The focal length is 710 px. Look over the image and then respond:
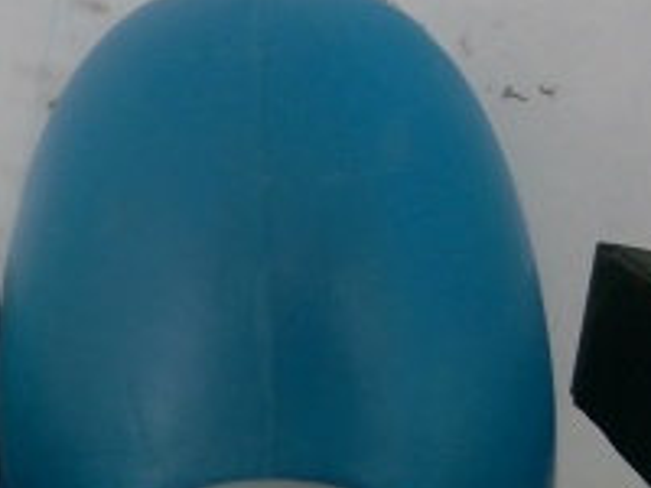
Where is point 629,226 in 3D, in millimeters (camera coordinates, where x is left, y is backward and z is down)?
(-94, -237, -6)

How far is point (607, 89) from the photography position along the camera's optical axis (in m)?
0.22

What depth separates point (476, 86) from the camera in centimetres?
21.9

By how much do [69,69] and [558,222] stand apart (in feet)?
0.52

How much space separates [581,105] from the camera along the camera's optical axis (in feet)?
0.73

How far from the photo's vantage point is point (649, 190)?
234mm

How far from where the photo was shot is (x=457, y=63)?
0.22 m

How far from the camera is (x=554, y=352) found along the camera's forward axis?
249 mm

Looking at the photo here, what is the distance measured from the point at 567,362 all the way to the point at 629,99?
0.09 meters

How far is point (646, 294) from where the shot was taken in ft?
0.30

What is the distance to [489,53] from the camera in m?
0.22

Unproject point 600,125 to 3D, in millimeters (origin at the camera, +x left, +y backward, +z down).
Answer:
(-82, -226, -36)

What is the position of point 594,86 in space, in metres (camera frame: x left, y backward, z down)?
(-0.078, -0.222, -0.047)

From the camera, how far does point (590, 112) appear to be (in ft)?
0.74

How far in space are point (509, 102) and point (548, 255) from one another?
0.05 m
